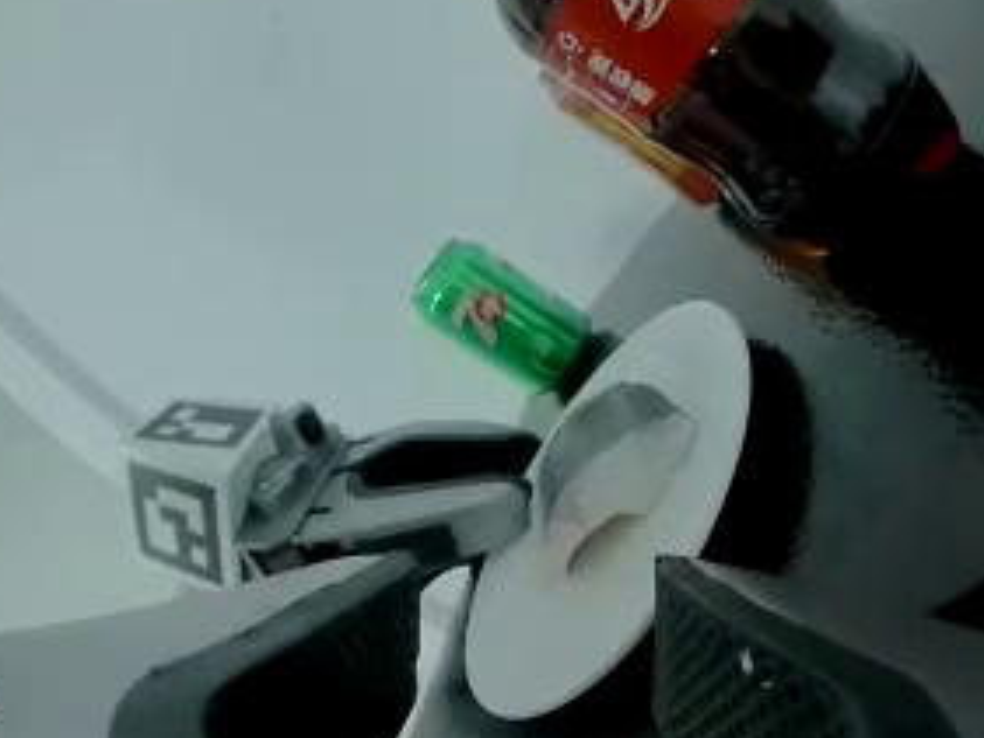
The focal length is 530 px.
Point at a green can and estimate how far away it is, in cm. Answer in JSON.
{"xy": [474, 295], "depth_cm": 32.8}
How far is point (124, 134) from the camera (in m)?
0.460
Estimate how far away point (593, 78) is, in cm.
12.1
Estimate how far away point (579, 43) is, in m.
0.113
